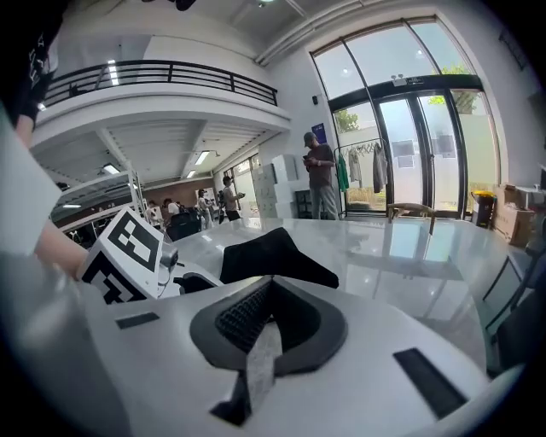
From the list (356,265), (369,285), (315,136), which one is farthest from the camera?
(315,136)

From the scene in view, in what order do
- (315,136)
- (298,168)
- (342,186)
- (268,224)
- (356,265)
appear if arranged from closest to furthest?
(356,265), (268,224), (315,136), (342,186), (298,168)

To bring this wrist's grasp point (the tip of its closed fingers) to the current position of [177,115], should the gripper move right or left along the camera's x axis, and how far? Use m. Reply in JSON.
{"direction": "left", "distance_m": 1.436}

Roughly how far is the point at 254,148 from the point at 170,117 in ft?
9.937

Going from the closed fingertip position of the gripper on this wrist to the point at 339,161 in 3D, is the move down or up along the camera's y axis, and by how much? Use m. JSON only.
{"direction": "up", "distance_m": 1.068}

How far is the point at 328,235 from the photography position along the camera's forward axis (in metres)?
0.502

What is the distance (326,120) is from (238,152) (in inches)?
127.95

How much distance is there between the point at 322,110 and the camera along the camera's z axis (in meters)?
2.240

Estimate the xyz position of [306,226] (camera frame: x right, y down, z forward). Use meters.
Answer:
(0.158, 0.062, 0.639)

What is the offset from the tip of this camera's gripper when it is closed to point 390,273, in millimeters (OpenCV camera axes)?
(280, 88, 124)

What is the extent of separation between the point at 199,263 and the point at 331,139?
9.706 ft

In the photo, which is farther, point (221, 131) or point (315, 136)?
point (221, 131)

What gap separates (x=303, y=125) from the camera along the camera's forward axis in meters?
2.633

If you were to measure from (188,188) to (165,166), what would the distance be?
6.059 ft

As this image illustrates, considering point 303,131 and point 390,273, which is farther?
point 303,131

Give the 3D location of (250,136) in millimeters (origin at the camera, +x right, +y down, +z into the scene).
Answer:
(-742, -2328, 3460)

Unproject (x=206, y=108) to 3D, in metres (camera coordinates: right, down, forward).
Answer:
(-1.058, -1.632, 1.523)

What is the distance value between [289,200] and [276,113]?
2.014 metres

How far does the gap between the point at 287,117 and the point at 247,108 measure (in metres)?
1.100

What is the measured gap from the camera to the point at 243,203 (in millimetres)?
5445

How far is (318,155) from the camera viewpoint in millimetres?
1763

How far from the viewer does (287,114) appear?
2.688 m

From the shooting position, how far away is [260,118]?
87.92 inches

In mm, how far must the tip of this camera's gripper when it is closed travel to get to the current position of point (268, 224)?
694

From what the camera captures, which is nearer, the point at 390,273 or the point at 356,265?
the point at 390,273

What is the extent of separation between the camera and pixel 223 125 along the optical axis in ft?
8.168

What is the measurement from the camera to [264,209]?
12.423ft
